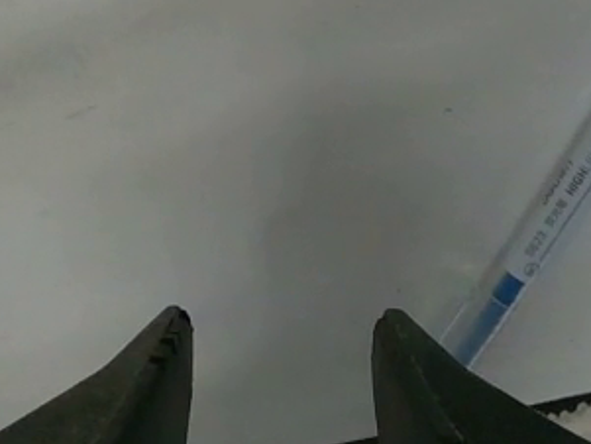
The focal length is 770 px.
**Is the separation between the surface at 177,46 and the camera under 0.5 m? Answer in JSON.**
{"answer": true}

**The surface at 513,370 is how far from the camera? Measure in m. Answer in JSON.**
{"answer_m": 0.197}

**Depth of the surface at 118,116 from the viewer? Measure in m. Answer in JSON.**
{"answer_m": 0.198}

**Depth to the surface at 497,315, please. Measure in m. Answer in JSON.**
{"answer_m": 0.191}

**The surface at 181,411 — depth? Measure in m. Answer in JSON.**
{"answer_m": 0.129}

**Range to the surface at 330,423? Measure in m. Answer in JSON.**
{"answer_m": 0.221}

